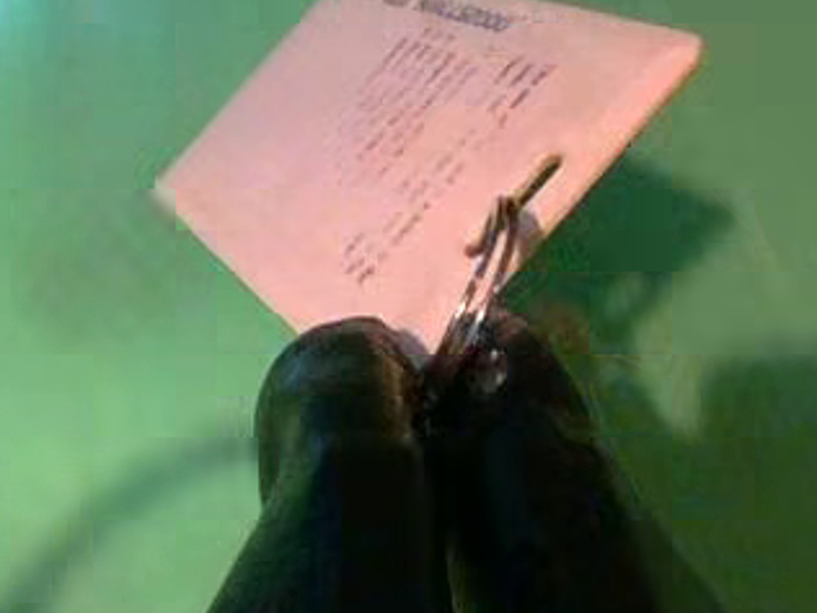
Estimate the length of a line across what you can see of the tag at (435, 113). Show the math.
True span ≈ 5.1 cm
Edge pixels: (267, 304), (536, 0)
Apparent span = √((536 - 267)² + (304 - 0)²) = 406 px
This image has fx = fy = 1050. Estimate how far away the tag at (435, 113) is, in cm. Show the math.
Distance from the camera = focal length × true span / apparent span = 1050 × 5.1 / 406 = 13.2 cm
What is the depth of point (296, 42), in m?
0.159
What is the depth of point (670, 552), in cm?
7.1
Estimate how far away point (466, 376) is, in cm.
9.2
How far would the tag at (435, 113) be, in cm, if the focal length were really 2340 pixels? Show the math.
Distance from the camera = focal length × true span / apparent span = 2340 × 5.1 / 406 = 29.4 cm
